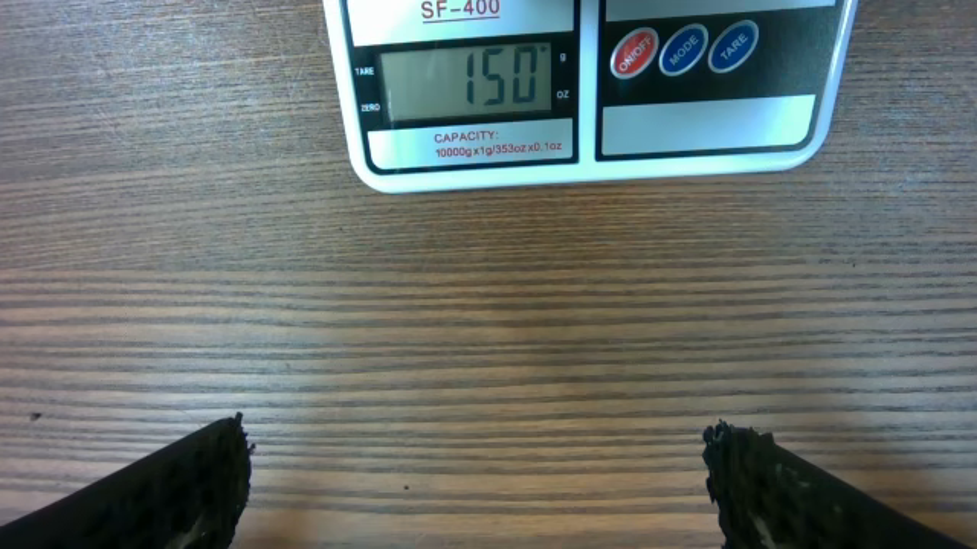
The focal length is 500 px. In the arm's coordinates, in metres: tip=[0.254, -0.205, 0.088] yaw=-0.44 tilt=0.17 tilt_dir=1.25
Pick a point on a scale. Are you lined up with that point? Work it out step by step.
Scale: pixel (507, 92)
Going straight down, the gripper lands at: (492, 290)
Offset right in the picture: about 0.004 m
Offset up in the picture: about 0.071 m
Picture right, in the arm's axes = (cos(yaw), sin(yaw)) = (cos(-0.44), sin(-0.44)) = (0.905, -0.426)
Picture up, in the arm's axes = (-sin(yaw), cos(yaw)) = (0.426, 0.905)
Move = offset right * picture right + offset up * picture up = 0.004 * (0.905, -0.426) + 0.071 * (0.426, 0.905) = (0.034, 0.063) m
Target = tip + move = (0.254, -0.205) + (0.034, 0.063) = (0.288, -0.142) m
Distance to move = sqrt(0.034^2 + 0.063^2) = 0.072 m
Lined up (within 0.02 m)? 0.072 >= 0.02, so no
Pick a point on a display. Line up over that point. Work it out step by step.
Display: pixel (452, 83)
Going straight down, the gripper lands at: (492, 290)
Offset right in the picture: about -0.013 m
Offset up in the picture: about 0.074 m
Picture right, in the arm's axes = (cos(yaw), sin(yaw)) = (cos(-0.44), sin(-0.44)) = (0.905, -0.426)
Picture up, in the arm's axes = (-sin(yaw), cos(yaw)) = (0.426, 0.905)
Move = offset right * picture right + offset up * picture up = -0.013 * (0.905, -0.426) + 0.074 * (0.426, 0.905) = (0.020, 0.073) m
Target = tip + move = (0.254, -0.205) + (0.020, 0.073) = (0.274, -0.132) m
Distance to move = sqrt(0.020^2 + 0.073^2) = 0.076 m
Lined up before the move (within 0.02 m)? 0.076 >= 0.02, so no
